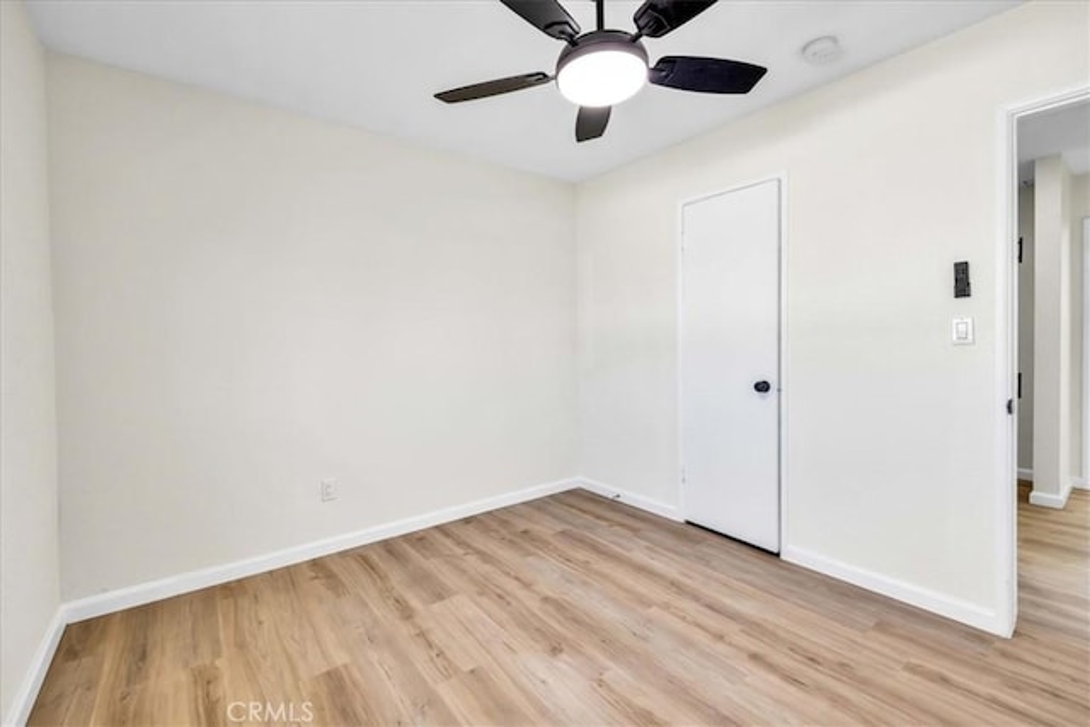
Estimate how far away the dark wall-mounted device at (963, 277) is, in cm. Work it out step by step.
Edges: (961, 261), (962, 298)
Actual size ≈ 16.0 cm
Size in pixels = sqrt((962 - 961)^2 + (298 - 261)^2) = 37 px
Focal length ≈ 490 px
Depth = focal length * actual size / size in pixels = 490 * 16.0 / 37 = 211.9 cm
